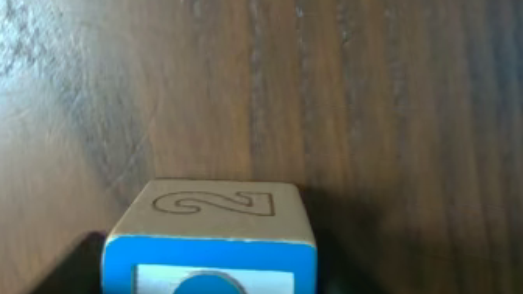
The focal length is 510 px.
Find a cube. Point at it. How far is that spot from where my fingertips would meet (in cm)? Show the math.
Where the fingertips would meet: at (199, 268), depth ≈ 9.5 cm
Cube: at (210, 243), depth ≈ 7.2 cm
Forward = object depth - fingertip depth = 7.2 - 9.5 = -2.3 cm
Right of the fingertips ≈ 0.2 cm
Down from the fingertips ≈ -1.2 cm
Total distance = √(forward² + right² + down²) = √((-2.3)² + 0.2² + (-1.2)²) = 2.6 cm
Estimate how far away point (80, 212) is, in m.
0.102
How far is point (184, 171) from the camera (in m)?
0.099
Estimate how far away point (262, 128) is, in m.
0.097
